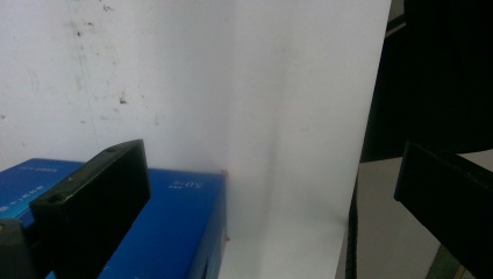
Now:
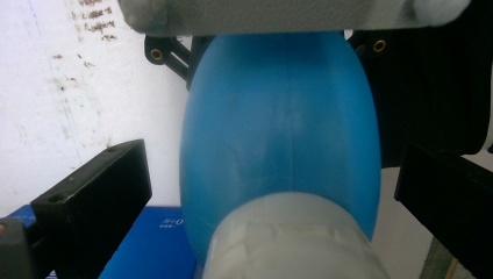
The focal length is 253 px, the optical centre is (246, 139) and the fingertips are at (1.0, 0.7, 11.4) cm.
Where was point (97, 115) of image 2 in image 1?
[112, 65]
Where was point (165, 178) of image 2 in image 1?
[177, 139]
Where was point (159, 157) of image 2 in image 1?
[174, 116]
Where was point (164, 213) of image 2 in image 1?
[172, 176]
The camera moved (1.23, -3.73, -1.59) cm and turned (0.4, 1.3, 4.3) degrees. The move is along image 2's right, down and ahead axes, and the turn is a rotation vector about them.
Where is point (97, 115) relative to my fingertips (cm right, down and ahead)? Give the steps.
In image 1: (112, 65)
Lens distortion: small
Corrected for the turn = (112, 65) rotated by (-0.4, -1.3, -4.3) degrees = (100, 77)
Disparity in y = 77 − 115 = -38 px
Pixels from centre = 77 − 139 = -62 px
Depth = (focal length × move down − pixels from centre × move ahead) / disparity = (253 × (-3.73) − (-62) × (-1.59)) / (-38) = (-943.69 − 98.58) / (-38) = -1042.27 / (-38) = 27.4 cm
Right of the camera ≈ -16.3 cm
Down from the camera ≈ -2.6 cm
From the fingertips = (right, down, depth) − fingertips = (-16.3, -2.6, 27.4) − (1.0, 0.7, 11.4) = (-17.3, -3.3, 16.0) cm
Between the fingers? no
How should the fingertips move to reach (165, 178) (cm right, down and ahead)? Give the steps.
In image 1: (177, 139)
Lens distortion: small
Corrected for the turn = (177, 139) rotated by (-0.4, -1.3, -4.3) degrees = (171, 146)
Disparity in y = 146 − 178 = -32 px
Pixels from centre = 146 − 139 = 7 px
Depth = (focal length × move down − pixels from centre × move ahead) / disparity = (253 × (-3.73) − 7 × (-1.59)) / (-32) = (-943.69 − (-11.13)) / (-32) = -932.56 / (-32) = 29.1 cm
Right of the camera = (x − centre x) × depth / focal length = (165 − 246) × 29.1 / 253 = -9.3 cm
Down from the camera = (y − centre y) × depth / focal length = (178 − 139) × 29.1 / 253 = 4.5 cm
From the fingertips = (right, down, depth) − fingertips = (-9.3, 4.5, 29.1) − (1.0, 0.7, 11.4) = (-10.3, 3.8, 17.7) cm
Between the fingers? no
